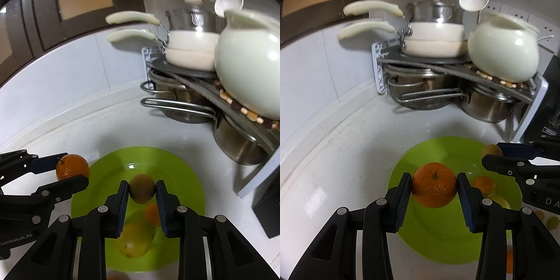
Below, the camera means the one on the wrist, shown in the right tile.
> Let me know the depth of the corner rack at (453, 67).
248 mm
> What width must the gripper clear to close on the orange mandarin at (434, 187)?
37 mm
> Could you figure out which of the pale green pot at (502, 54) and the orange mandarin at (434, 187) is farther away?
The pale green pot
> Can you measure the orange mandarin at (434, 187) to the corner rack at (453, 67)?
237 mm
